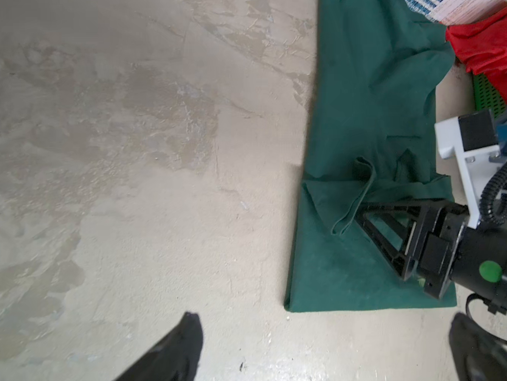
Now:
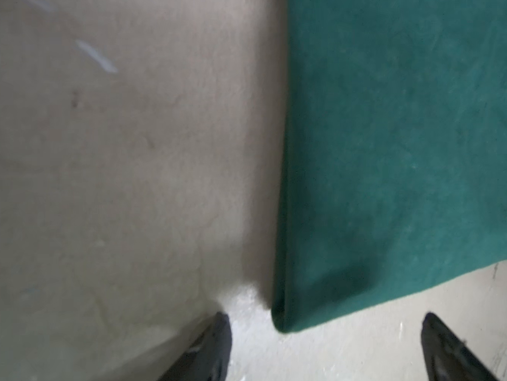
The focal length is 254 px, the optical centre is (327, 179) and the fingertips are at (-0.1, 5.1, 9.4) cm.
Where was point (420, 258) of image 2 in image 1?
[352, 292]
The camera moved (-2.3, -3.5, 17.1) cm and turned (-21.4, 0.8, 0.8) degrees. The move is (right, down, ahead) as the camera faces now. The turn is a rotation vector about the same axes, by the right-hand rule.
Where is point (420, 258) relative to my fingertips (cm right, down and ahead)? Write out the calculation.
In image 1: (352, 292)
Lens distortion: small
Corrected for the turn = (352, 292) rotated by (21.4, -0.8, -0.8) degrees = (347, 190)
Parallax in x = 347 - 420 = -73 px
Pixels from centre = 347 - 327 = 20 px
Depth = (focal length · move right - pixels from centre · move ahead) / parallax = (254 · (-2.3) - 20 · 17.1) / (-73) = (-584.2 - 342) / (-73) = -926.2 / (-73) = 12.7 cm
Right of the camera ≈ 4.7 cm
Down from the camera ≈ 3.7 cm
From the fingertips = (right, down, depth) - fingertips = (4.7, 3.7, 12.7) - (-0.1, 5.1, 9.4) = (4.8, -1.4, 3.3) cm
Would closing now pinch that exact spot? no
